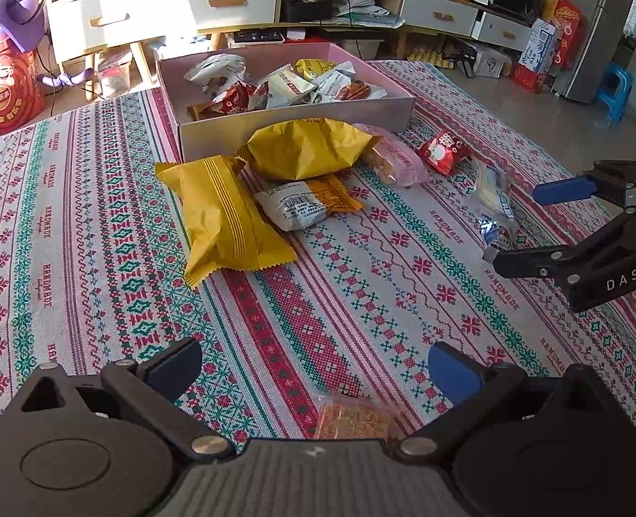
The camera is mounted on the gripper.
**Question:** Guess how far point (351, 11) is from the lens.
**Answer:** around 112.9cm

**Question:** Which object, point (230, 125) or point (223, 496), has more distance to the camera?
**Answer:** point (230, 125)

**Question:** whether point (20, 213) is farther from the viewer than point (557, 268)
Yes or no?
**Answer:** yes

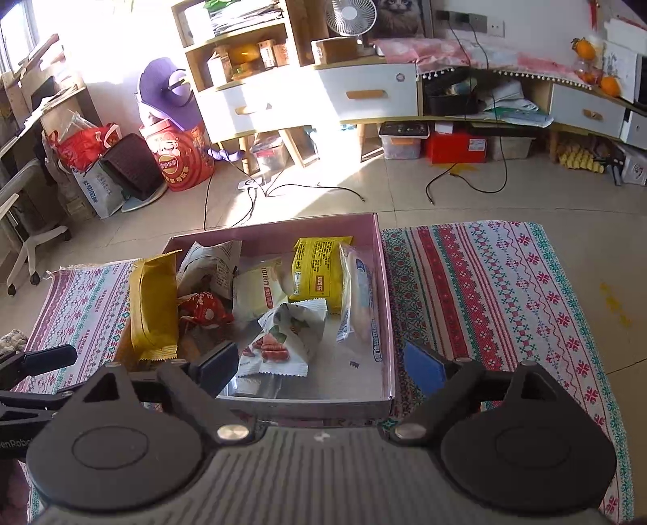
**Question:** Guess how far point (357, 211) is from the lens.
**Answer:** around 91.1cm

**Question:** Which object, point (315, 168) or point (337, 299), has more distance to the camera?
**Answer:** point (315, 168)

**Question:** whether point (254, 116) is farther from the viewer than point (394, 302)
Yes or no?
**Answer:** yes

